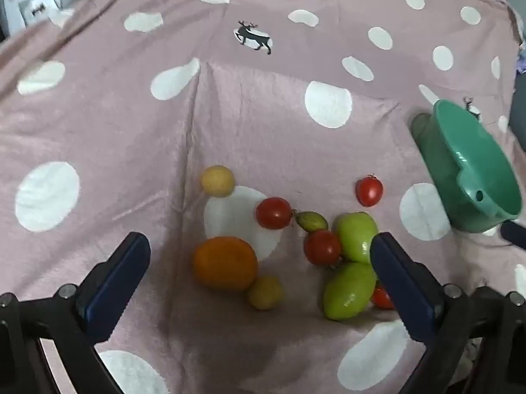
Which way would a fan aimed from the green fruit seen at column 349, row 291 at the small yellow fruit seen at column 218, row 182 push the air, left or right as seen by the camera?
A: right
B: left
B
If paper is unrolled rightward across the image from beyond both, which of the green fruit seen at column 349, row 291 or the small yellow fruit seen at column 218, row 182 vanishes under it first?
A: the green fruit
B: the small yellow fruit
B
